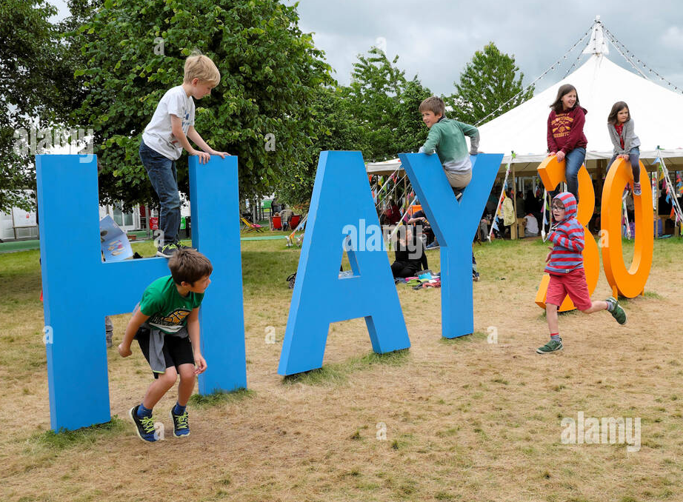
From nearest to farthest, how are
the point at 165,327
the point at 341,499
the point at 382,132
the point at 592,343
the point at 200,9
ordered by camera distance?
1. the point at 341,499
2. the point at 165,327
3. the point at 592,343
4. the point at 200,9
5. the point at 382,132

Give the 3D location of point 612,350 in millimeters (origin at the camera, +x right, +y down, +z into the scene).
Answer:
(2867, 1051, 6932)

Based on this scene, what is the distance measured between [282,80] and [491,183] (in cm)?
728

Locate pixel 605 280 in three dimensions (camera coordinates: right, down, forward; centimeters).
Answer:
(486, 54, 1212)

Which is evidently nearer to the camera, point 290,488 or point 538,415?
point 290,488

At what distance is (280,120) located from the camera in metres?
14.7

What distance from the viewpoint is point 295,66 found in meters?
14.9

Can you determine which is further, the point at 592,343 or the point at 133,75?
the point at 133,75

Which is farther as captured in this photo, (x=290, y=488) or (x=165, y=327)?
(x=165, y=327)

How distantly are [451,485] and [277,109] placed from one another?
470 inches

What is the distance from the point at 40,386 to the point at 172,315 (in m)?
2.78

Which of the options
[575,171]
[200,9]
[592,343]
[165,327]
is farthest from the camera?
[200,9]

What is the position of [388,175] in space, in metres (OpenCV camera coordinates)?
(1.85, -2.96, 26.40)

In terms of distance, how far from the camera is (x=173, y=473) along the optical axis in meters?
4.19

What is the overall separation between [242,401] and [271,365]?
138 cm

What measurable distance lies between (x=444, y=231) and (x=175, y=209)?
308 cm

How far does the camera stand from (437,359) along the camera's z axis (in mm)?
6910

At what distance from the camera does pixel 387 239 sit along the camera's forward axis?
1837cm

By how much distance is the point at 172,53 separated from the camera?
14.3 m

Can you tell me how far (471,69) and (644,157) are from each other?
26395mm

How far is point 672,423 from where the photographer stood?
4.67 meters

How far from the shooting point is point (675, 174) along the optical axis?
23.1m

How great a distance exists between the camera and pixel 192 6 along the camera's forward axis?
44.9 ft
